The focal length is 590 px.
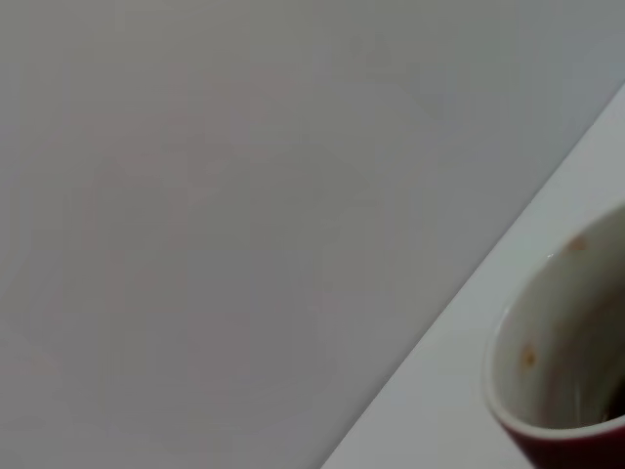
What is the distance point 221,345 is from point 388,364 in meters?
0.144

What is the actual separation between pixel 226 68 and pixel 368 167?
13.4 centimetres

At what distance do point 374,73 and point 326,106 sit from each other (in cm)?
4.7

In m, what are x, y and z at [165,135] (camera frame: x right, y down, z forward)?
(-0.094, -0.068, 0.400)

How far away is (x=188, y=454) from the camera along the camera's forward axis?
1.383 ft

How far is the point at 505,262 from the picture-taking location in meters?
0.483

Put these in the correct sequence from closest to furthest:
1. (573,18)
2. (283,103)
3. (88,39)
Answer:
(88,39), (283,103), (573,18)

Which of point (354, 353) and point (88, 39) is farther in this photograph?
point (354, 353)

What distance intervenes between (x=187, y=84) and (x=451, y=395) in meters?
0.285

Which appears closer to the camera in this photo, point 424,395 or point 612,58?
point 424,395

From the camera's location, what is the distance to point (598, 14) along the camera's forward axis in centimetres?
51.2

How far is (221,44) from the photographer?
41.4cm

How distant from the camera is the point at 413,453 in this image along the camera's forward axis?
0.416 m

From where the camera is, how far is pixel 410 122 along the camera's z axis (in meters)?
0.476

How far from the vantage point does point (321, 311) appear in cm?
46.4

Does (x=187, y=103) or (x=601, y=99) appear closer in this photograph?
(x=187, y=103)

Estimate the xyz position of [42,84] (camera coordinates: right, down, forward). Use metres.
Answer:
(-0.162, -0.094, 0.369)

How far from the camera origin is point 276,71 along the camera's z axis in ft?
1.417

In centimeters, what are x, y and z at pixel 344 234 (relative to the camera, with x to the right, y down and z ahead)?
(3.0, -0.2, 46.9)

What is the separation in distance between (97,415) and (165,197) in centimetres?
15.1

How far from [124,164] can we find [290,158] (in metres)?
0.120

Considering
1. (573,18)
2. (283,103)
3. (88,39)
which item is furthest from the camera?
(573,18)

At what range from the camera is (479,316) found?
468 mm
